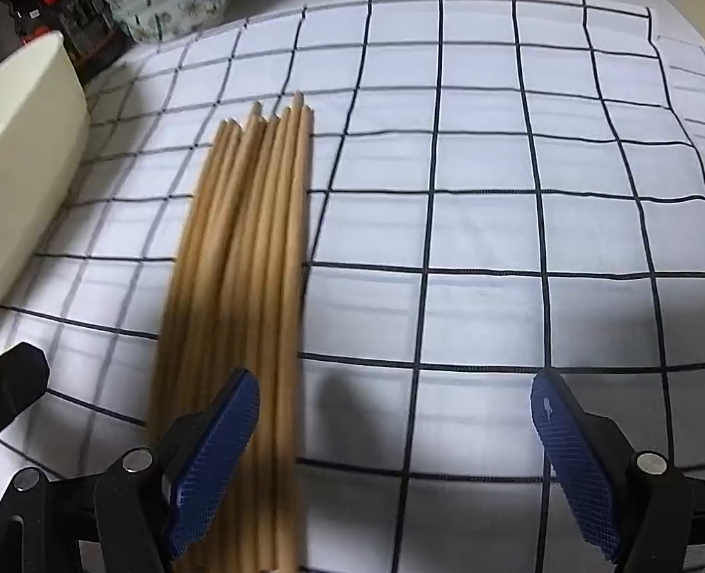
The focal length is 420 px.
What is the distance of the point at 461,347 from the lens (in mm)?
148

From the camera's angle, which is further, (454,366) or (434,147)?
(434,147)

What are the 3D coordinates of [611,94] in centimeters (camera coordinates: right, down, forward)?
(14.6, -11.0, 19.1)

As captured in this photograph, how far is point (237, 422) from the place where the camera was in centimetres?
10.2

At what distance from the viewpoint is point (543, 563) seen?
105 millimetres

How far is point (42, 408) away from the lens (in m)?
0.170

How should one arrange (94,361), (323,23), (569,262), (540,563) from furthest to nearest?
(323,23) → (94,361) → (569,262) → (540,563)

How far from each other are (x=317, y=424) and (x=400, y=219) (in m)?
0.090

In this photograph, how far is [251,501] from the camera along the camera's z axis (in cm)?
13.2

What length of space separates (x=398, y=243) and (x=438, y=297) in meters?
0.029

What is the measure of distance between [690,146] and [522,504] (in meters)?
0.191

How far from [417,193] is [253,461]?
0.423 feet

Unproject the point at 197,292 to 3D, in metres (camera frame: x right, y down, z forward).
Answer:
(-0.068, 0.003, 0.177)

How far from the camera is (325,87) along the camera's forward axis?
23.3 cm

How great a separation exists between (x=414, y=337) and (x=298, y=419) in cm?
5.2

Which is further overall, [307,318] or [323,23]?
[323,23]

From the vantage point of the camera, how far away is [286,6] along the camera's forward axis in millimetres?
316

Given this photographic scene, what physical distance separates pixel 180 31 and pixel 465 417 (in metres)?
0.349

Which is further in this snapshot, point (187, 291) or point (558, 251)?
point (187, 291)

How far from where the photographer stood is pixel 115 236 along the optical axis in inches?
8.35

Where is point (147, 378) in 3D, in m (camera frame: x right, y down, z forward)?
(-0.090, 0.040, 0.167)

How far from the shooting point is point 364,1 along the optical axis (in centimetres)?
23.7

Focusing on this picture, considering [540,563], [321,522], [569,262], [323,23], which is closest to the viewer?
[540,563]
